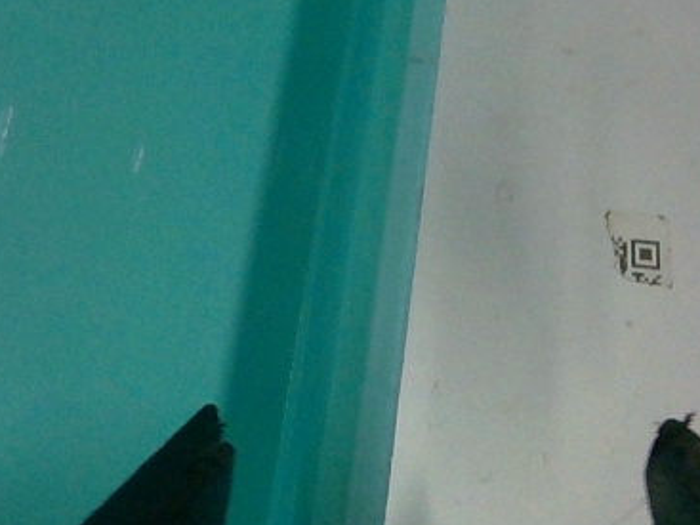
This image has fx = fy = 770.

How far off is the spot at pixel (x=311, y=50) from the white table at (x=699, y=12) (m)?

I'd say 0.111 m.

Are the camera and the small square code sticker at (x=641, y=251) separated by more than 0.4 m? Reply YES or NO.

NO

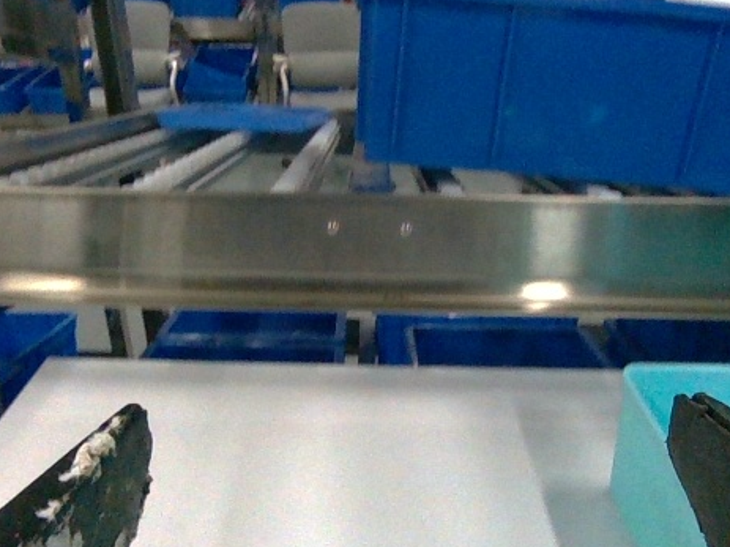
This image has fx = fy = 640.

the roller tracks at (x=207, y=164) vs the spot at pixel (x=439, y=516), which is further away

It would be the roller tracks at (x=207, y=164).

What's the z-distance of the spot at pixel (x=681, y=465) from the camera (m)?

0.103 m, roughly.

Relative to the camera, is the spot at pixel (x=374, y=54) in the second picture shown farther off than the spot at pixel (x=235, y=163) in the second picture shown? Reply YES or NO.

NO

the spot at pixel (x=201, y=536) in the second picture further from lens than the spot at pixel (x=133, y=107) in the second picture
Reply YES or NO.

NO

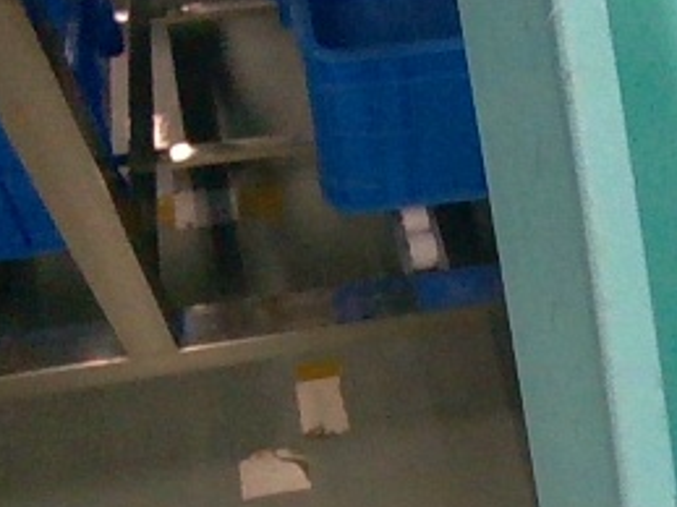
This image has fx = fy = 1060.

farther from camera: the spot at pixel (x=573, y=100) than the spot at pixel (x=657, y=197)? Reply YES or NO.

NO

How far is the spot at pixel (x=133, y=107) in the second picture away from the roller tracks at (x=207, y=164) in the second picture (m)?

The distance is about 0.507 m.

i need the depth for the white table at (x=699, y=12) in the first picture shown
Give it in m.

Roughly 0.215 m.

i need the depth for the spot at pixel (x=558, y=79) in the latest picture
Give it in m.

Depth: 0.078 m.

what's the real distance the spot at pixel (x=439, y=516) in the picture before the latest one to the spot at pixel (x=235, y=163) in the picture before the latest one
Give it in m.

Roughly 0.733 m.

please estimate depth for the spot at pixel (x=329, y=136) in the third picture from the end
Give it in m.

It's 0.199 m away.

